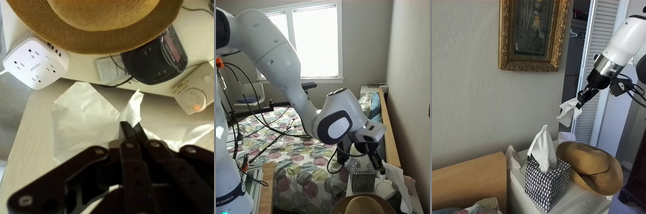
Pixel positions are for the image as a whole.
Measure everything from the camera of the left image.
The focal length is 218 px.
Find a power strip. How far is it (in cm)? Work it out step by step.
Pixel: (35, 62)
Edge pixels: (10, 50), (58, 78)
Apparent span = sqrt((58 - 10)**2 + (78 - 50)**2) = 56 px
True span ~ 10.6 cm
Depth = focal length * true span / apparent span = 218 * 10.6 / 56 = 41.3 cm
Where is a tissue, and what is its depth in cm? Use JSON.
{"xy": [85, 121], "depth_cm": 17.5}
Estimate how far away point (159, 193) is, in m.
0.091
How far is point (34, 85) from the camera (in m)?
0.474
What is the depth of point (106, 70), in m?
0.478
